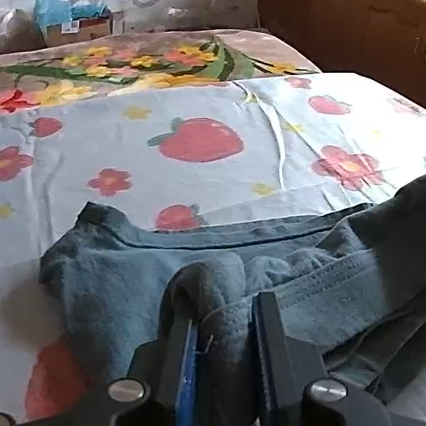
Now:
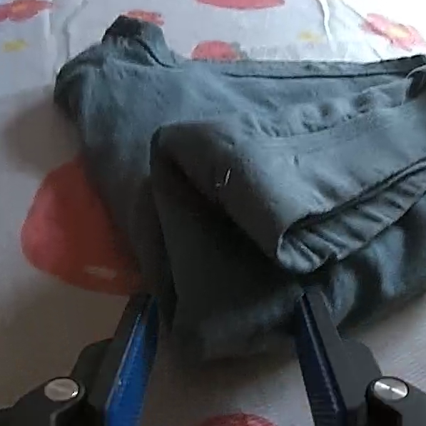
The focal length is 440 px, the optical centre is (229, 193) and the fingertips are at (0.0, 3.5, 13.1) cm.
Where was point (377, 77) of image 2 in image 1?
[319, 234]
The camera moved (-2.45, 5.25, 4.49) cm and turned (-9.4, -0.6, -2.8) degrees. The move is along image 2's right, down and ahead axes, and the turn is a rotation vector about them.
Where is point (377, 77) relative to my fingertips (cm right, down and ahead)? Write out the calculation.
Match in image 1: (319, 234)
Lens distortion: too large to triangulate
Depth by eye ≈ 24.6 cm
Right of the camera ≈ 8.9 cm
Down from the camera ≈ -6.9 cm
Offset = (right, down, depth) − fingertips = (8.9, -6.9, 24.6) − (0.0, 3.5, 13.1) = (8.9, -10.4, 11.5) cm
Between the fingers? no
